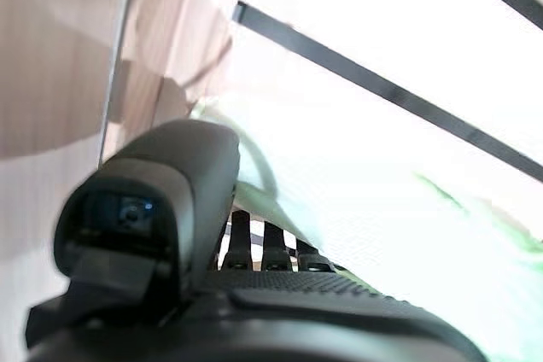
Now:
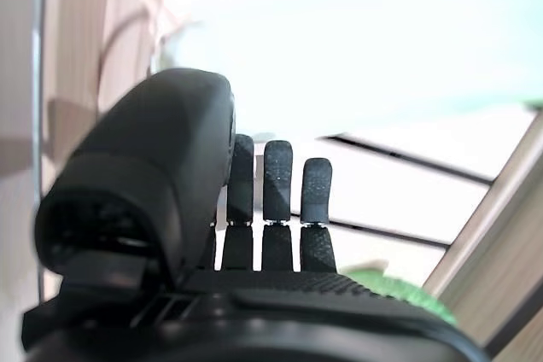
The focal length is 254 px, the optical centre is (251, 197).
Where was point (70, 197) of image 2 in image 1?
on the gripper
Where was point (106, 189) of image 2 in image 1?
on the gripper
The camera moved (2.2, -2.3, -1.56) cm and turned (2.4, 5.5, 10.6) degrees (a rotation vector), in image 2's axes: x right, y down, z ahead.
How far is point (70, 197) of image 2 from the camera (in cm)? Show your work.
Same point in image 1: it moves with the camera, so can't triangulate
Depth by eye ~ 4.7 cm
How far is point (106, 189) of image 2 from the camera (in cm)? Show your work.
Same point in image 1: it moves with the camera, so can't triangulate
Depth by eye ~ 4.6 cm
